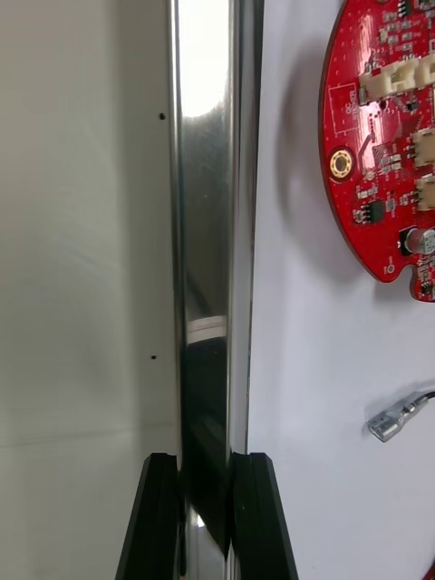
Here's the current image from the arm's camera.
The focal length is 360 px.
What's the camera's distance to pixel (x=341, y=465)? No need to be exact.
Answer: roughly 13 cm
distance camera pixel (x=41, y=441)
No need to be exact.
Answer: roughly 11 cm
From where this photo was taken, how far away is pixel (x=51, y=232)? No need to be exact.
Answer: roughly 9 cm
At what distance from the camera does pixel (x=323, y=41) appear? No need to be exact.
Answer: roughly 9 cm
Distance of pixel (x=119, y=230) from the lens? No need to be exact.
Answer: roughly 9 cm
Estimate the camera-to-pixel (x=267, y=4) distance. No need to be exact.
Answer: roughly 8 cm
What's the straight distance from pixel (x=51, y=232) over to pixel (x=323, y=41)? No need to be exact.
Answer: roughly 8 cm
